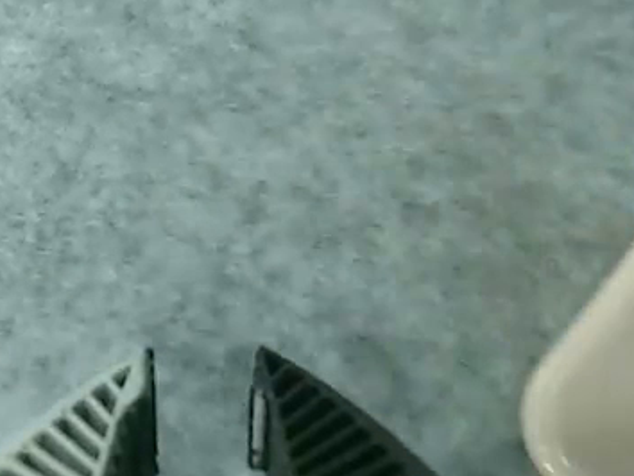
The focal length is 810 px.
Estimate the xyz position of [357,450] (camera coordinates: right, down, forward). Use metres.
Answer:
(0.005, 0.027, 0.104)

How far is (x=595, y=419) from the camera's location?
152 mm

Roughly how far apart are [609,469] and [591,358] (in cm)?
2.2

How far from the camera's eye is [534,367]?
0.17m

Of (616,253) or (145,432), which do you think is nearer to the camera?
(145,432)

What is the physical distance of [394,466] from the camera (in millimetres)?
100

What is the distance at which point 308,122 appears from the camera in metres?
0.17

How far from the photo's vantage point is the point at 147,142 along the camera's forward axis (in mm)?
164

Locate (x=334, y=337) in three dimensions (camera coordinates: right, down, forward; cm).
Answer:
(0.3, 2.0, 16.0)

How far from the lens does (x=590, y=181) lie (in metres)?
0.18

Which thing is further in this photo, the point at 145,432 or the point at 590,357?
the point at 590,357

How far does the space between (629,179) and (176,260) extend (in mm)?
97

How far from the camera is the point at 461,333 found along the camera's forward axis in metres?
0.16

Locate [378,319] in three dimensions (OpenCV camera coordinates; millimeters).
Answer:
(12, 16, 162)

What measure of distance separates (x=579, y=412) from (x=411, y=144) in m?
0.06

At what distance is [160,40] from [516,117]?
3.05 inches

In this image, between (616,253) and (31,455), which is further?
(616,253)

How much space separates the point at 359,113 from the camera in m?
0.17

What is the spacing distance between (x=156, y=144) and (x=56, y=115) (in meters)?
0.02

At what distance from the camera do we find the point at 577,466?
0.16m

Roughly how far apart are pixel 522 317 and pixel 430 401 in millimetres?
26
